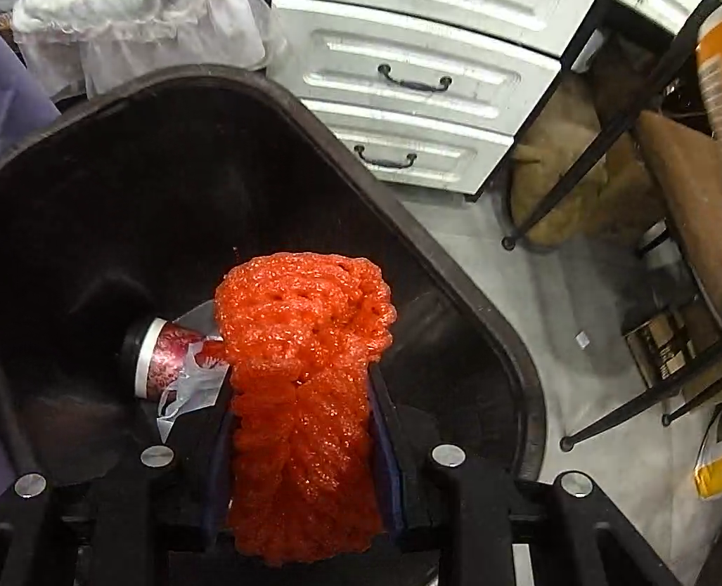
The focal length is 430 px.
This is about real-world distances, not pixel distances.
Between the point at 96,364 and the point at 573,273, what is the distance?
3.140ft

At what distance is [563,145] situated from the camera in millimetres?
759

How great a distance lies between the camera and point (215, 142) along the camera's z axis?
0.256 m

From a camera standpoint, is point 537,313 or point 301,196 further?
point 537,313

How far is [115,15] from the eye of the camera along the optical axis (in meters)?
0.397

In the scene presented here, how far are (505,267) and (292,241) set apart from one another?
69.5 centimetres

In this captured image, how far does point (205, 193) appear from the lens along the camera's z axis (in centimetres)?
29.7

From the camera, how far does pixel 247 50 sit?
48.7cm

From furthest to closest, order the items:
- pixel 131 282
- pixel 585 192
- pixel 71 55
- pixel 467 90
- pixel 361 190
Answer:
1. pixel 585 192
2. pixel 467 90
3. pixel 71 55
4. pixel 131 282
5. pixel 361 190

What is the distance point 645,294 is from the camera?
0.973 meters

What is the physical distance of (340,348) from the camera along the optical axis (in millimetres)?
106

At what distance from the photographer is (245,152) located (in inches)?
10.23

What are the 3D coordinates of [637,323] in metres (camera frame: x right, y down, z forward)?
(0.702, 0.087, 0.927)

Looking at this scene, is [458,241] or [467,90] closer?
[467,90]

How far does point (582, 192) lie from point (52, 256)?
2.875ft

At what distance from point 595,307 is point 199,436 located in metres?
1.014

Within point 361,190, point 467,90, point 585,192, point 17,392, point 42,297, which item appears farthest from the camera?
point 585,192

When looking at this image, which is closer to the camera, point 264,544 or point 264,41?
point 264,544

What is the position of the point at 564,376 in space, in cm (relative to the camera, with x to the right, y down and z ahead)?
(42.8, 17.6, 81.9)

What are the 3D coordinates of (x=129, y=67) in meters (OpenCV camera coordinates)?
(-0.314, -0.314, 0.476)

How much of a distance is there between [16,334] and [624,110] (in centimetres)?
76.1

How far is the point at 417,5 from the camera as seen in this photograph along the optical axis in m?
0.473

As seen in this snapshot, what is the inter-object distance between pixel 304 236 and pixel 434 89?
0.429 metres
